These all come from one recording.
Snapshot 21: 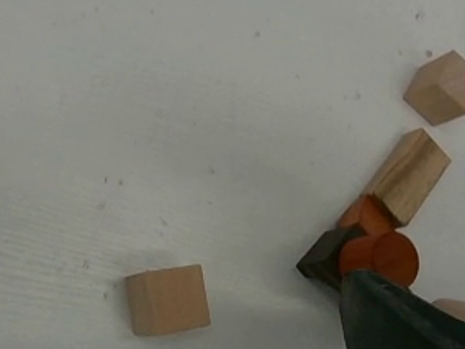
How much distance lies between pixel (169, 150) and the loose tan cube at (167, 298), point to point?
8.6 centimetres.

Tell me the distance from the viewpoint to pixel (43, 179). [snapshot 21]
31.1 centimetres.

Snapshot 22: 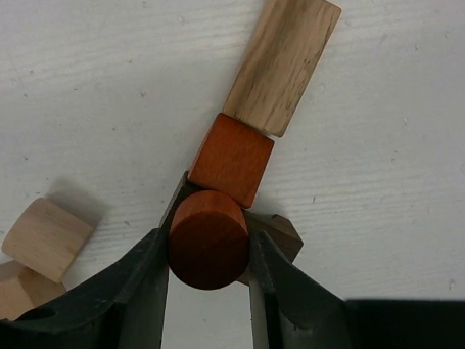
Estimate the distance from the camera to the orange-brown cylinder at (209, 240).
13.8 centimetres.

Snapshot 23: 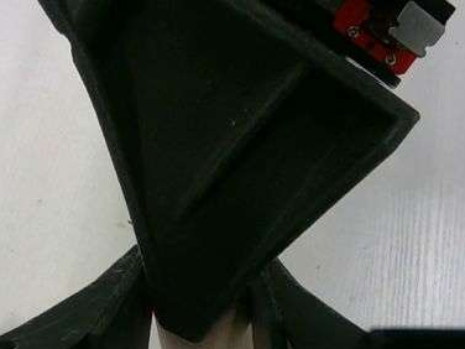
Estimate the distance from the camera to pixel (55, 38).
39.2 centimetres.

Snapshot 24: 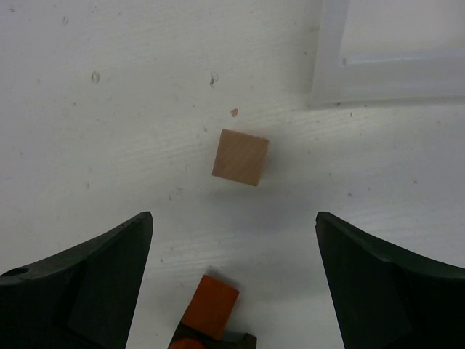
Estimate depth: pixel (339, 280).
11.6 centimetres.

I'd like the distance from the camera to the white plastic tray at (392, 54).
14.4 centimetres.

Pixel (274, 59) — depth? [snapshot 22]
17.2 centimetres.

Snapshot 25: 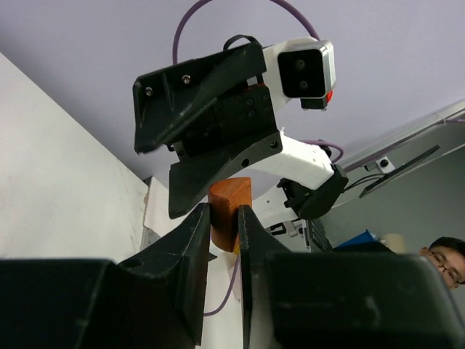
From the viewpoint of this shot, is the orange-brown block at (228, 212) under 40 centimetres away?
Yes.

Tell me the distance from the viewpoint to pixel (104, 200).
64.4 centimetres.

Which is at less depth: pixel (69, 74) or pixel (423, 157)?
Pixel (69, 74).

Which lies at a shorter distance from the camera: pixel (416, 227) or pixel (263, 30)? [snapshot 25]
Pixel (263, 30).

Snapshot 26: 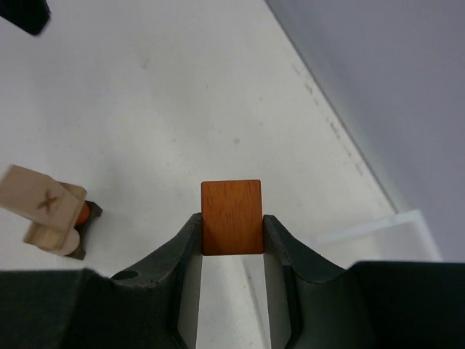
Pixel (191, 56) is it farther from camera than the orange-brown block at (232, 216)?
Yes.

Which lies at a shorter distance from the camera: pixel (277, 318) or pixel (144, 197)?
Pixel (277, 318).

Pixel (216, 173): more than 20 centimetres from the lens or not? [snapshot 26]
Yes.

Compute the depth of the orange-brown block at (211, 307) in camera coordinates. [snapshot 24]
20.3 centimetres.

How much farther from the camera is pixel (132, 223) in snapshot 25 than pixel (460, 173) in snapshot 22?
48.6 centimetres.

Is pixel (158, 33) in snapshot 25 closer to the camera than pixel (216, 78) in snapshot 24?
No.

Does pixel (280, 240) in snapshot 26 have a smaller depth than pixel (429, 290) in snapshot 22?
Yes.

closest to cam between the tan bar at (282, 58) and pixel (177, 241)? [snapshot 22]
Pixel (177, 241).

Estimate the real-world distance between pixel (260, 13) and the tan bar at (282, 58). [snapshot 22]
2.6 centimetres.

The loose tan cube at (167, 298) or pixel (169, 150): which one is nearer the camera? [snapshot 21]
The loose tan cube at (167, 298).

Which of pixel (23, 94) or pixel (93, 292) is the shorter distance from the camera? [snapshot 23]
Pixel (93, 292).

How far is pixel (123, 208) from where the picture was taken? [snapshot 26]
35.5 centimetres.

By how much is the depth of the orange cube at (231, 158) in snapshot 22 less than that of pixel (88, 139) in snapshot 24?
3.9 centimetres.

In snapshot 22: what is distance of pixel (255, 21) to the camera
18.2 centimetres.

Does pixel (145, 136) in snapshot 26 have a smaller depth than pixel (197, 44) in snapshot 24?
No.

